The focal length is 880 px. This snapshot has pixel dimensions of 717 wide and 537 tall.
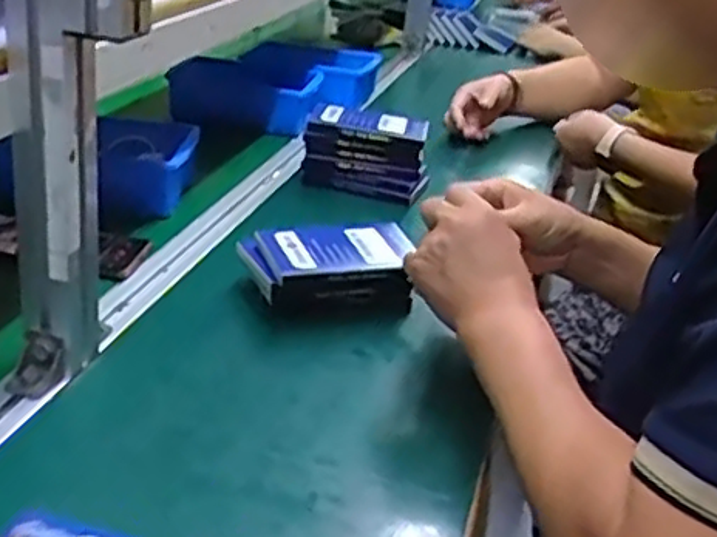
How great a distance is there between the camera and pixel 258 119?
1.185 metres

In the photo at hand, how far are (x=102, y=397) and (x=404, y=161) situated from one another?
0.479m

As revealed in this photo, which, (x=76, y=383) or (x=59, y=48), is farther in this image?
(x=76, y=383)

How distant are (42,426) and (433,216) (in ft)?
1.006

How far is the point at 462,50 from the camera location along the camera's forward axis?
175.9 centimetres

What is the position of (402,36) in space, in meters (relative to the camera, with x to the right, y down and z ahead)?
(0.086, -0.457, 1.740)

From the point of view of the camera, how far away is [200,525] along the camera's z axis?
0.515 metres

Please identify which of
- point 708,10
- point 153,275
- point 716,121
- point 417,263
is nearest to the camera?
point 708,10

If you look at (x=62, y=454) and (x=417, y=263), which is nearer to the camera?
(x=62, y=454)

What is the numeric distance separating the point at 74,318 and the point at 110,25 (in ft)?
0.717

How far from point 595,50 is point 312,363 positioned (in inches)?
11.96

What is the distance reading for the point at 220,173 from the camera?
1.230 meters

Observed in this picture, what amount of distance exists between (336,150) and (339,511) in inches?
20.97

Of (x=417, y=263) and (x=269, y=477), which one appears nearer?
(x=269, y=477)

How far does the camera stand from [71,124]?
1.820ft

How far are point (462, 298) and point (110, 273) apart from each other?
332 millimetres

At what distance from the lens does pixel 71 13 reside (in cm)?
51.4

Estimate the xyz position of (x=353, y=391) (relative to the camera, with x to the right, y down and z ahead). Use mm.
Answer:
(-4, 92, 665)

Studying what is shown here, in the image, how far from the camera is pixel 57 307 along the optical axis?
24.10 inches

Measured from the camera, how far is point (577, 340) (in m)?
1.191

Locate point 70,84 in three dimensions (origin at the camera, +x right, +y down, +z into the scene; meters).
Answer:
(-0.179, -0.115, 0.539)

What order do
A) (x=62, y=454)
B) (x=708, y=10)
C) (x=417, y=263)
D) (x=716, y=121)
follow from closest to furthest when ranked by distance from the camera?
(x=708, y=10) → (x=62, y=454) → (x=417, y=263) → (x=716, y=121)

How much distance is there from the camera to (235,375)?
654 mm
